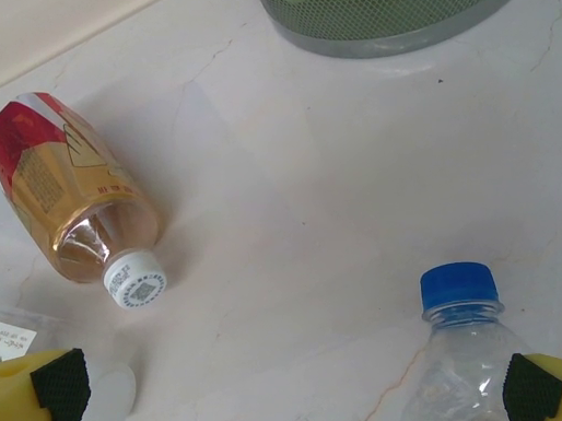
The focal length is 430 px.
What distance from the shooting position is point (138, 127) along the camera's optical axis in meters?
0.351

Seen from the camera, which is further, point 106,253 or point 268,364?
point 106,253

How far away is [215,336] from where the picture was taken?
9.47 inches

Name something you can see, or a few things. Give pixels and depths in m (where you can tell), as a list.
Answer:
- amber white-capped bottle (74,203): 0.240 m
- blue-capped clear bottle (467,396)

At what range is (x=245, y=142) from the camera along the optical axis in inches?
11.82

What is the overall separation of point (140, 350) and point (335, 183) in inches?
6.01

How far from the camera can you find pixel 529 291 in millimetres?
194

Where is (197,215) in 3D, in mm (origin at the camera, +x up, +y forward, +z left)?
(-4, 286, 55)

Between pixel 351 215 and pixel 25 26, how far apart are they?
0.416 meters

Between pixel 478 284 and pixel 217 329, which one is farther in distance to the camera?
pixel 217 329

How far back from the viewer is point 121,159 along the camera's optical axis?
1.115 ft

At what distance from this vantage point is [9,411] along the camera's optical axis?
7.1 cm

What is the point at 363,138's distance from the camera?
0.266 m

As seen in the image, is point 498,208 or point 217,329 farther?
point 217,329

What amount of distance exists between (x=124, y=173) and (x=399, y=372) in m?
0.201

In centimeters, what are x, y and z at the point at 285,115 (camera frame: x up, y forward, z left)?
(6.6, 29.9, -0.4)

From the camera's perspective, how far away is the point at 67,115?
0.989 ft

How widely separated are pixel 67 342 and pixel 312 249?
17.0 cm
